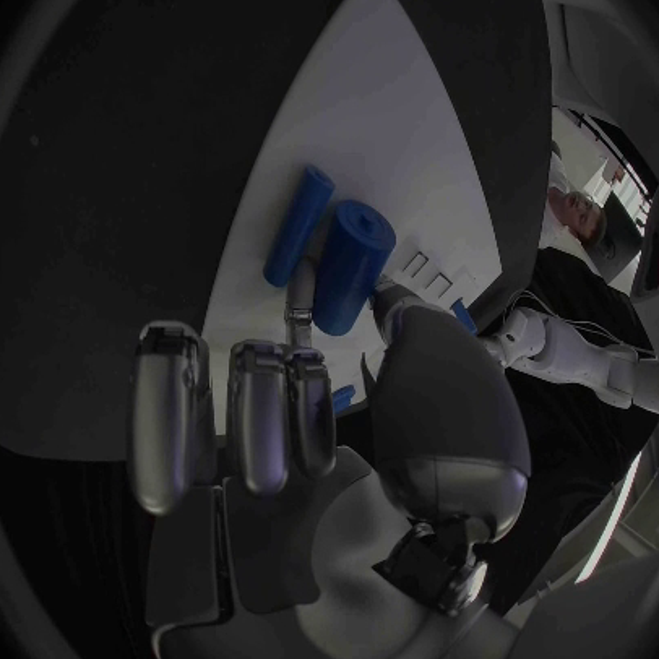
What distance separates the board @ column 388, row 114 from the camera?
~8.1 centimetres

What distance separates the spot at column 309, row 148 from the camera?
~8.3 centimetres

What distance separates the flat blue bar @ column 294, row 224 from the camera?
~9.5 centimetres

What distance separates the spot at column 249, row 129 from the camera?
~6.9 centimetres

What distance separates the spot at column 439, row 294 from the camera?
~19.2 centimetres

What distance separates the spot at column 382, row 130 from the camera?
~8.7 centimetres

